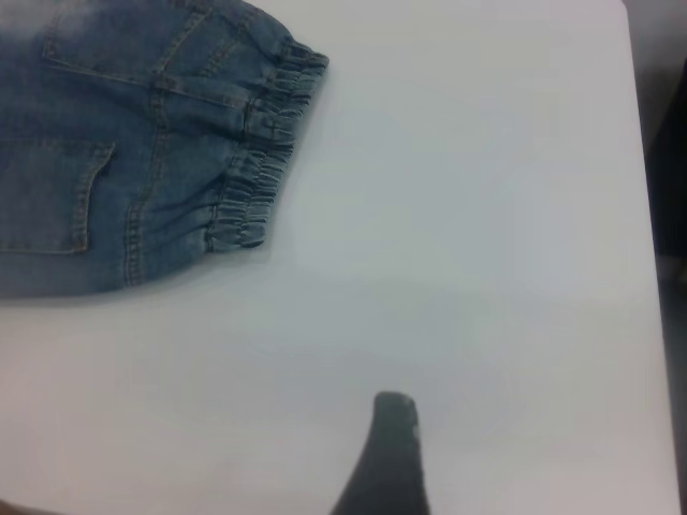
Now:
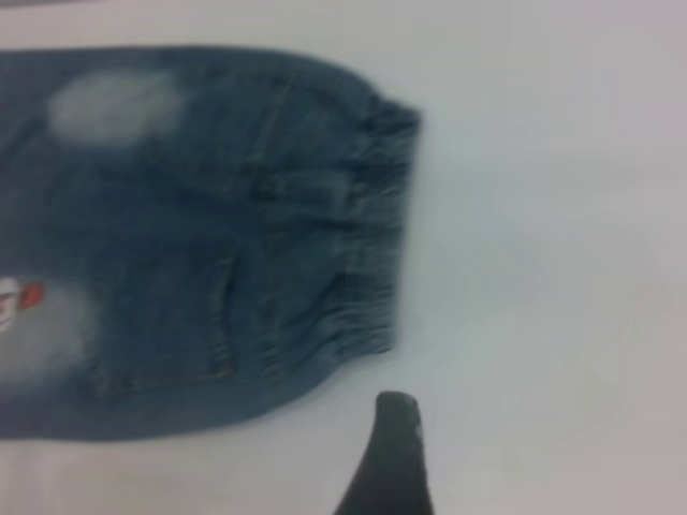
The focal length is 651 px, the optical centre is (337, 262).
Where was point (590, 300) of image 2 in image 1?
[459, 234]
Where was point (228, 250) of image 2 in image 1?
[110, 138]
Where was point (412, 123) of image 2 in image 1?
[320, 65]
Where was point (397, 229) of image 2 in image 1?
[288, 148]
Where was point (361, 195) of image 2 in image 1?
[257, 111]
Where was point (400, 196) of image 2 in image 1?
[296, 121]
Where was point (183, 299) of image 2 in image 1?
[51, 176]
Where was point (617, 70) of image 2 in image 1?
[508, 58]
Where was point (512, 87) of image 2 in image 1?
[415, 56]
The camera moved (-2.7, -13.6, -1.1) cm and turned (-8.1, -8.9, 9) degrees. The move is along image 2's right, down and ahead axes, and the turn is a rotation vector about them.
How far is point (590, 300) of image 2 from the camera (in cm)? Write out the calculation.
Match in image 1: (459, 234)
Lens distortion: small
Without the rotation = (459, 234) rotated by (8.1, 8.9, -9) degrees = (557, 109)
Shift in y = 109 - 300 = -191 px
Pixels from centre = 109 - 262 = -153 px
Depth = (focal length * move down - pixels from centre * move ahead) / shift = (651 * (-13.6) - (-153) * (-1.1)) / (-191) = (-8853.6 - 168.3) / (-191) = -9021.9 / (-191) = 47.2 cm
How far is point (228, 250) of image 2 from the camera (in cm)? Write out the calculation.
Match in image 1: (110, 138)
Lens distortion: small
Without the rotation = (110, 138) rotated by (8.1, 8.9, -9) degrees = (189, 77)
Shift in y = 77 - 250 = -173 px
Pixels from centre = 77 - 262 = -185 px
Depth = (focal length * move down - pixels from centre * move ahead) / shift = (651 * (-13.6) - (-185) * (-1.1)) / (-173) = (-8853.6 - 203.5) / (-173) = -9057.1 / (-173) = 52.4 cm
